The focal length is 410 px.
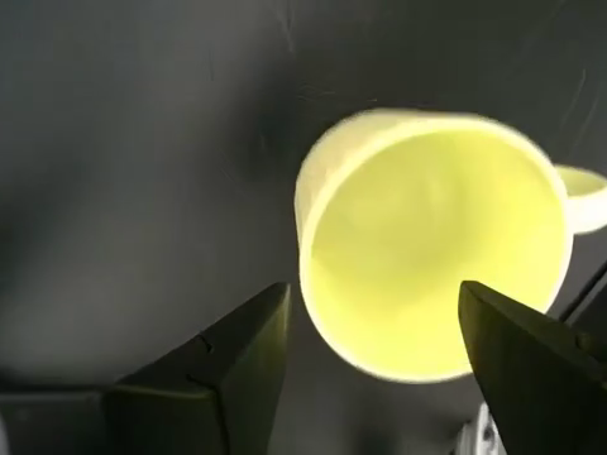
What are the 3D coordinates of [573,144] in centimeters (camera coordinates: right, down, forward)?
(14.8, -4.5, 21.1)

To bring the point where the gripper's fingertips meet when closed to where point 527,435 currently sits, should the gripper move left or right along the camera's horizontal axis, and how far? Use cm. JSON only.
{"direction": "right", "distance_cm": 2.1}

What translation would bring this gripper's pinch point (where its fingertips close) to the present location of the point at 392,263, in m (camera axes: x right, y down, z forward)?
(0.024, -0.003, 0.090)

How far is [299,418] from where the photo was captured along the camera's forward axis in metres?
0.260

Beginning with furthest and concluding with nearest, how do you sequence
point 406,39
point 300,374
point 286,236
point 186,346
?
point 300,374 → point 286,236 → point 406,39 → point 186,346

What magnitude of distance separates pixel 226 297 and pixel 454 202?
0.129 metres

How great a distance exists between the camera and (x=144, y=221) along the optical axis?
0.210m

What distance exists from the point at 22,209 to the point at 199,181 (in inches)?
3.27

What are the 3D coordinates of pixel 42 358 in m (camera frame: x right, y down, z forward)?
(-0.141, 0.071, 0.232)

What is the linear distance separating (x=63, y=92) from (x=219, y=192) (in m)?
0.078

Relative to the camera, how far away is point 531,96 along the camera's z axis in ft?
0.659

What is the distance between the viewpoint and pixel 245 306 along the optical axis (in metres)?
0.089

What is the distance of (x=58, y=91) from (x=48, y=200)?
5.1 centimetres

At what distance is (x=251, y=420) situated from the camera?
73 millimetres

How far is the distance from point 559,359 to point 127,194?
7.62 inches

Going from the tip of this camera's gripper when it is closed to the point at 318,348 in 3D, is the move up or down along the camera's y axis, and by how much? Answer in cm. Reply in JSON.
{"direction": "down", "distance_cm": 5.2}

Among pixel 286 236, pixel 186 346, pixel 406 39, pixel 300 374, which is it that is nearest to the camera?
pixel 186 346

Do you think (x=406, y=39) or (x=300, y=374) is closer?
(x=406, y=39)

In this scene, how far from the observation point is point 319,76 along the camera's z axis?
19.2 centimetres

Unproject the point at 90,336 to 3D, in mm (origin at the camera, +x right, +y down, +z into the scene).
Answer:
(-114, 59, 230)

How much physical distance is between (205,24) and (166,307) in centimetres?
14.2

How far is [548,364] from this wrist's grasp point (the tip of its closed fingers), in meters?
0.049

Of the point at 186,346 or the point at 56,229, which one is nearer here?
the point at 186,346

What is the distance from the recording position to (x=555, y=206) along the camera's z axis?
120mm

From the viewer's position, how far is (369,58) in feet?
0.624

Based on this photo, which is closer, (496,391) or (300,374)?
(496,391)

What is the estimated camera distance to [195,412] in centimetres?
5.2
